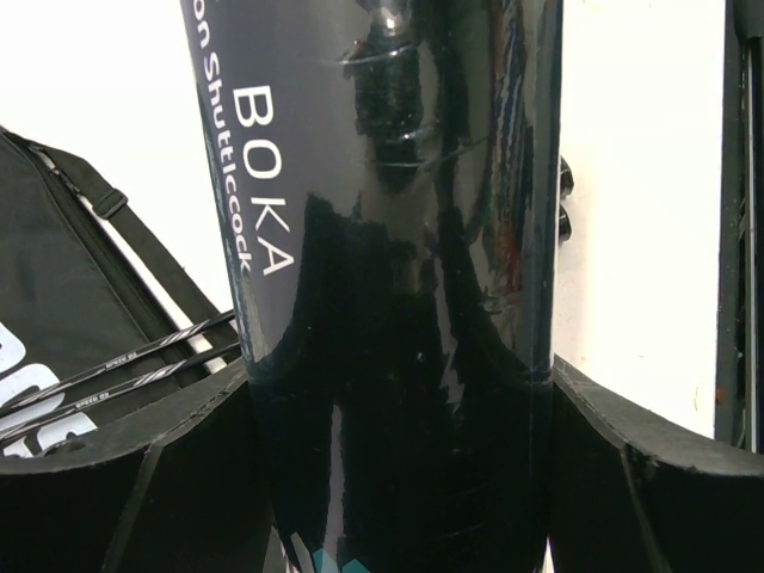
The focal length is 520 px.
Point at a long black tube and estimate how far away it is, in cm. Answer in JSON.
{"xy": [382, 100], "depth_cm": 7.4}
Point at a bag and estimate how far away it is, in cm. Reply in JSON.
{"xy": [41, 299], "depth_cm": 34.9}
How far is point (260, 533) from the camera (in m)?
0.114
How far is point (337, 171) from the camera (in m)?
0.077
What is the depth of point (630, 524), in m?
0.067
